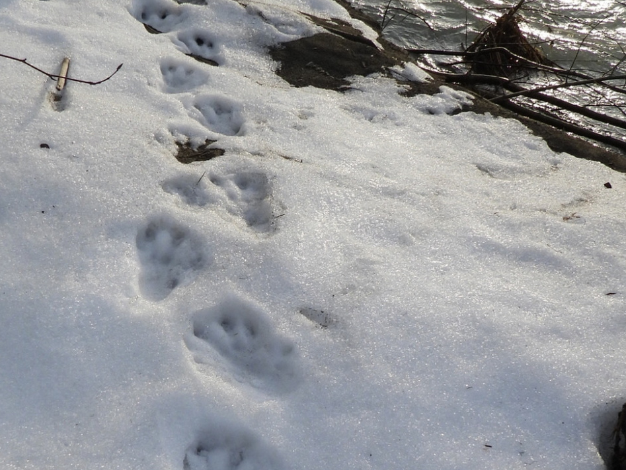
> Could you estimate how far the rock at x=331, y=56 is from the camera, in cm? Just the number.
137.8
